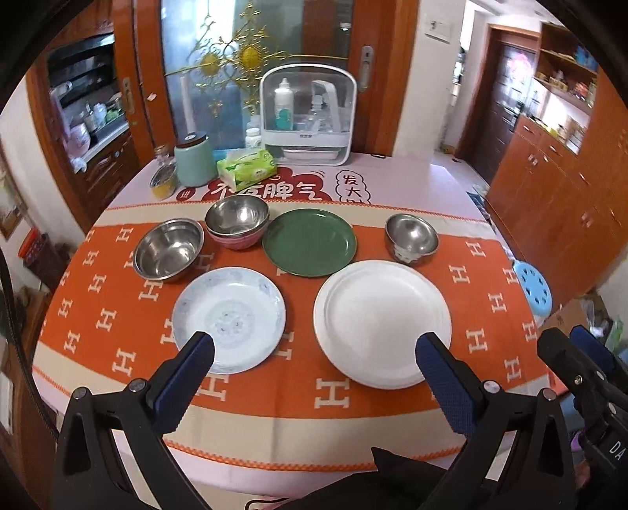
Imagine wiping the image blank with a sideways stroke beginning at the left border. Does the small steel bowl at (411,238) vanish ahead of the centre point?
no
Which image half, left or right, should the arm drop a lid in so it is on the other side from the small steel bowl at (411,238)?
left
